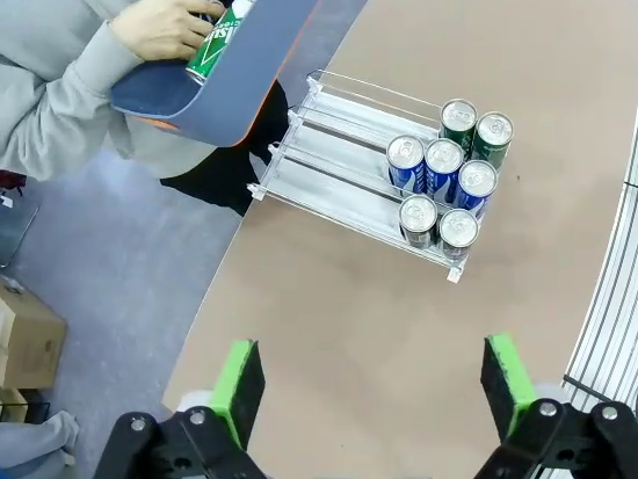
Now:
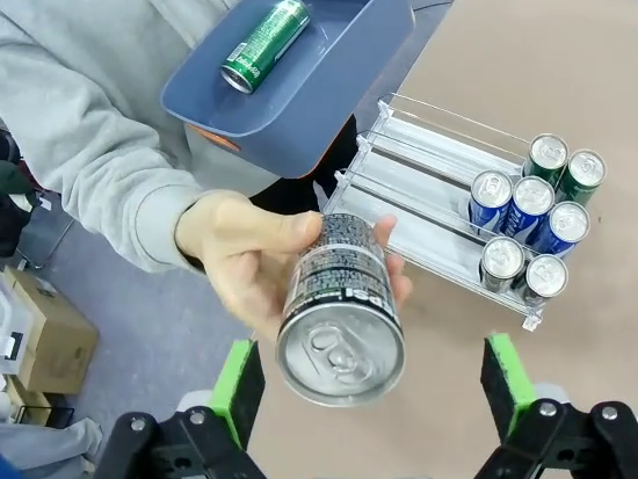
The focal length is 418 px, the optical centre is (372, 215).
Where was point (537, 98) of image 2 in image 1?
[458, 67]
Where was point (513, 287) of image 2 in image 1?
[435, 241]
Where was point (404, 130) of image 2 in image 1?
[332, 103]
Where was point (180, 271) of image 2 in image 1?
[140, 255]
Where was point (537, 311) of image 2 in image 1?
[459, 263]
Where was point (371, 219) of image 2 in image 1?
[304, 187]
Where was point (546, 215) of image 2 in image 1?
[457, 173]
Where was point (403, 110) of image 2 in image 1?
[331, 85]
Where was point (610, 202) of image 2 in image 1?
[527, 161]
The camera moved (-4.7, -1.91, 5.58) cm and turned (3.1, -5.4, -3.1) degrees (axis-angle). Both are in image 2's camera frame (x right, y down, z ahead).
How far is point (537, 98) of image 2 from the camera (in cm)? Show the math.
In image 1: (458, 67)
Lens distortion: too large to triangulate
Depth ≈ 68.2 cm
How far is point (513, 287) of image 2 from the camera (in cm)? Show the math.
In image 1: (435, 241)
Lens distortion: too large to triangulate
Depth ≈ 55.3 cm
